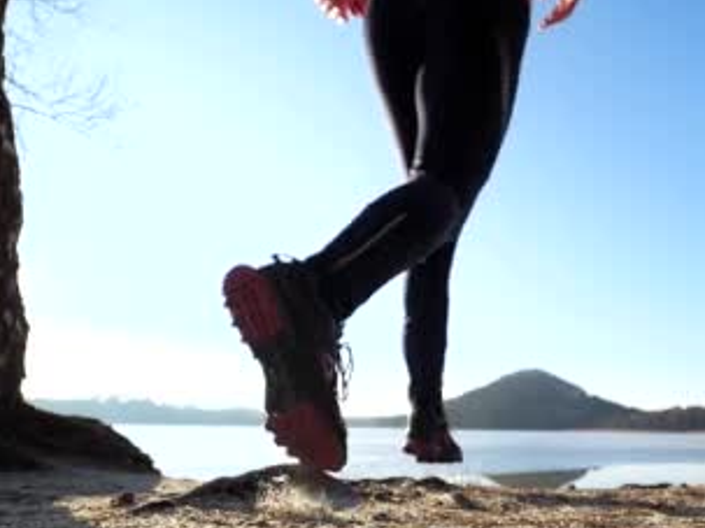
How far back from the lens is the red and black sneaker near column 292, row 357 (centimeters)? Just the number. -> 107.9
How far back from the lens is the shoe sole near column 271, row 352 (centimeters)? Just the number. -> 108.1
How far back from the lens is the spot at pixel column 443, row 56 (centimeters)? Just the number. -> 122.8
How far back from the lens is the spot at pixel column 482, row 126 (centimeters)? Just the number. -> 123.4
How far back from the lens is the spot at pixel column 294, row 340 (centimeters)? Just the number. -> 107.7
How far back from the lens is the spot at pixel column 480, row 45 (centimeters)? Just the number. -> 124.6
